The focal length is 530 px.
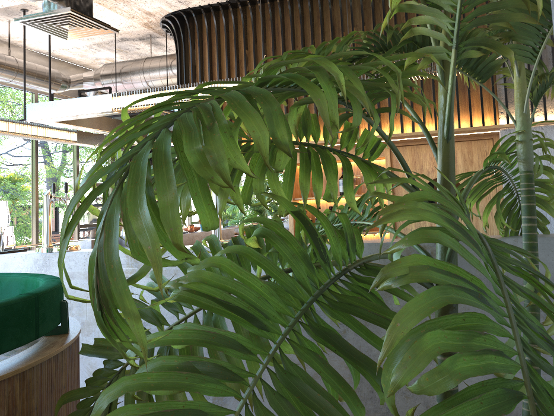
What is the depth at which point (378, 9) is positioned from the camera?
186 inches

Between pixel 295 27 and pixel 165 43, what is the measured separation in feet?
16.1

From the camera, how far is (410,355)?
0.81 metres

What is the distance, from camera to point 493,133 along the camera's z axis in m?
4.64

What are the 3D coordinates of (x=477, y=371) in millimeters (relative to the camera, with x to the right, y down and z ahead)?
(305, 249, 795)

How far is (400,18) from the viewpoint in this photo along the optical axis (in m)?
4.64

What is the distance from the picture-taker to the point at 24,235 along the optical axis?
377 inches

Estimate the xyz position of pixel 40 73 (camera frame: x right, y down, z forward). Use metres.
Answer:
(-3.64, -2.08, 8.42)

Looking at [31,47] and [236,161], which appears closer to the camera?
[236,161]

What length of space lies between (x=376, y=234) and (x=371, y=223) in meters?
3.07

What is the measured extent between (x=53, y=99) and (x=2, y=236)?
5.48m

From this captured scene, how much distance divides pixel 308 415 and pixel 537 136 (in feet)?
5.75

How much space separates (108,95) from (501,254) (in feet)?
12.7

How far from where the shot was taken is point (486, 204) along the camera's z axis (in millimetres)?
4819

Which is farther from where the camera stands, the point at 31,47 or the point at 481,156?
the point at 31,47

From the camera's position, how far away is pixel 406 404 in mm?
3141

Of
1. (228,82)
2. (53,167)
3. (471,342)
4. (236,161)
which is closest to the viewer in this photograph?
(471,342)

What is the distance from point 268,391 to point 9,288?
6.98ft

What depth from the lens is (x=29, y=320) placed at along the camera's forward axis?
2017 mm

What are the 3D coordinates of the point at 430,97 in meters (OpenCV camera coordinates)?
(1.37, -0.99, 4.55)

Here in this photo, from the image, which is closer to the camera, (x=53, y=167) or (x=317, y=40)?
(x=317, y=40)

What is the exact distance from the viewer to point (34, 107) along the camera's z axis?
4.78 meters

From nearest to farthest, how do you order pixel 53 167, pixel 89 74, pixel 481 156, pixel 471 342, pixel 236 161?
pixel 471 342, pixel 236 161, pixel 481 156, pixel 89 74, pixel 53 167
